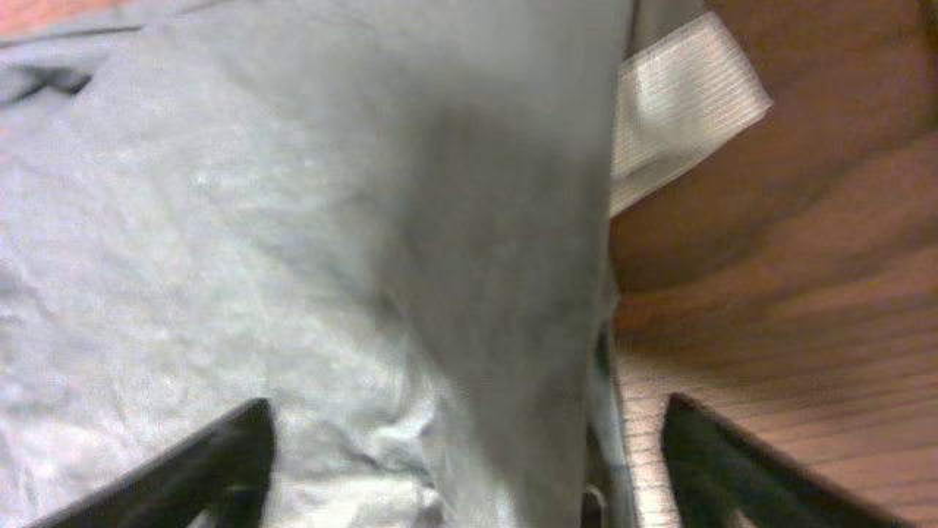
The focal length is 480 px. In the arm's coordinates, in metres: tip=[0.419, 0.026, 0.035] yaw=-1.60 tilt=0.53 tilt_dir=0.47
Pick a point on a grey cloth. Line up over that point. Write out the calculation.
Grey cloth: pixel (304, 203)
Spot straight below the gripper: (505, 388)
Error right in the picture ≈ -0.065 m
Error up in the picture ≈ 0.055 m
Picture right, in the arm's axes = (cos(yaw), sin(yaw)) = (cos(-1.60), sin(-1.60)) = (-0.029, -1.000)
Picture up, in the arm's axes = (-sin(yaw), cos(yaw)) = (1.000, -0.029)
Move = error right · picture right + error up · picture up = -0.065 · (-0.029, -1.000) + 0.055 · (1.000, -0.029) = (0.057, 0.063) m
New position = tip + move = (0.419, 0.026) + (0.057, 0.063) = (0.476, 0.089) m
Length of the move = √(0.057² + 0.063²) = 0.085 m
Lined up before moving (within 0.02 m)? 0.085 ≥ 0.02, so no
